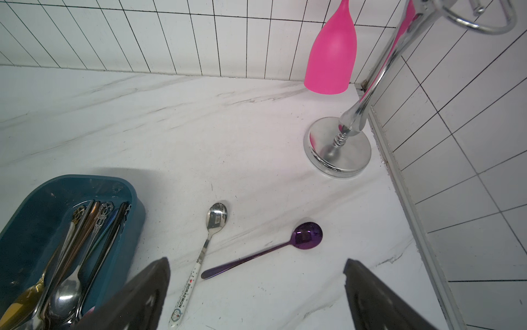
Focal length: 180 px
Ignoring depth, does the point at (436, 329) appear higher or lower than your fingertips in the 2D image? lower
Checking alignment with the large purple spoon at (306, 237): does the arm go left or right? right
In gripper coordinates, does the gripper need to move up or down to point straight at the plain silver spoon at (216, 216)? down
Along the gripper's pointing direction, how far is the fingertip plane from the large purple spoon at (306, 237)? 16.4 centimetres
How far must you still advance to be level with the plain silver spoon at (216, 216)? 18.6 centimetres
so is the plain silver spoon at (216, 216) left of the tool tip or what yes
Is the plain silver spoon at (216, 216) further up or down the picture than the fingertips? up
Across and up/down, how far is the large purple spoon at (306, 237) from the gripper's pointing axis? 8.3 centimetres to the right, 15.1 centimetres down
